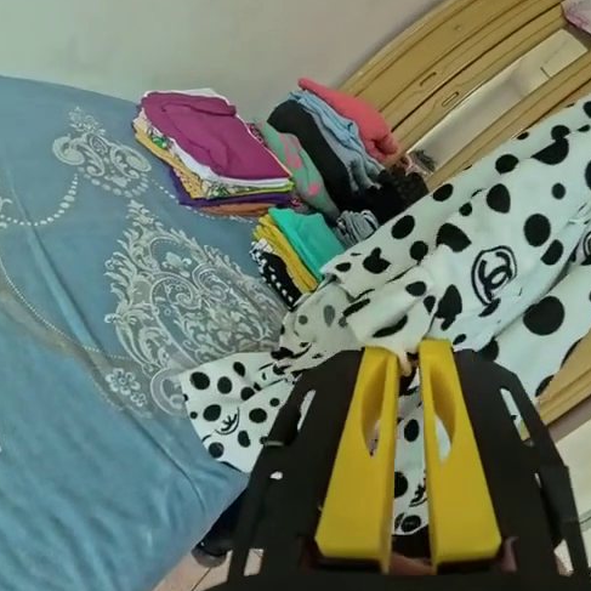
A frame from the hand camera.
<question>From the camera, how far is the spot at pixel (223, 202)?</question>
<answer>107.5 cm.</answer>
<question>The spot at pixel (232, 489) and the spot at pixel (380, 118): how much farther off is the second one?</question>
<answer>95.9 cm.</answer>
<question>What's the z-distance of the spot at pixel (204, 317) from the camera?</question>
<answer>73.1 cm.</answer>
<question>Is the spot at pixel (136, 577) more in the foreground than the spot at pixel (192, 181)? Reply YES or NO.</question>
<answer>YES.</answer>
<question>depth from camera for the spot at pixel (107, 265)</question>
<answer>64.3 cm.</answer>
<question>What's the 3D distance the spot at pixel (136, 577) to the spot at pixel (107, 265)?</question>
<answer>52.6 cm.</answer>
